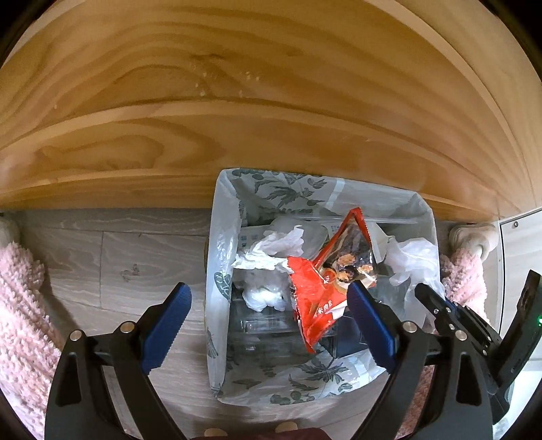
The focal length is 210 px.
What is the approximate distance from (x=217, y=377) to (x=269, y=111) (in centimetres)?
18.2

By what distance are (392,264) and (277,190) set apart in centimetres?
13.6

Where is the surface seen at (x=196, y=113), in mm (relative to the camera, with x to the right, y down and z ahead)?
(-38, -61, 95)

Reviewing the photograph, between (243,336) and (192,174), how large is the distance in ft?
0.51

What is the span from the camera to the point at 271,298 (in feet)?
0.66

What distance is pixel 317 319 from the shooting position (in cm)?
16.4

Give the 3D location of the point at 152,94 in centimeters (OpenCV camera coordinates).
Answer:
(-5.6, -6.5, 7.4)

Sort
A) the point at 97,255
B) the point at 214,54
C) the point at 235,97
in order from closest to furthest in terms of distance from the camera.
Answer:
the point at 214,54
the point at 235,97
the point at 97,255

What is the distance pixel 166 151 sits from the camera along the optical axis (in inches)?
5.01

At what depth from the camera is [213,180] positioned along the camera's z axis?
18.0 centimetres

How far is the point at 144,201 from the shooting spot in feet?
0.74

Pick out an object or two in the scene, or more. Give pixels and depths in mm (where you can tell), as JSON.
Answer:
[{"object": "clear plastic glove", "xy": [410, 261]}, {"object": "crumpled white tissue", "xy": [271, 250], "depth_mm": 162}, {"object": "red snack wrapper", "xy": [315, 298], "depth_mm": 162}, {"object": "leaf-printed liner", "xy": [220, 237], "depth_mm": 151}]

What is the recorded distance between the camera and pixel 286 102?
0.09 meters

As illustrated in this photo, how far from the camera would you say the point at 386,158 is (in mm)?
138

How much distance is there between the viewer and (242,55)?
0.201 ft

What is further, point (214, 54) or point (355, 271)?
point (355, 271)

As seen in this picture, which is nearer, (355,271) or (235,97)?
(235,97)

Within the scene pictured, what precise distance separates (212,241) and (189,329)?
23.1cm
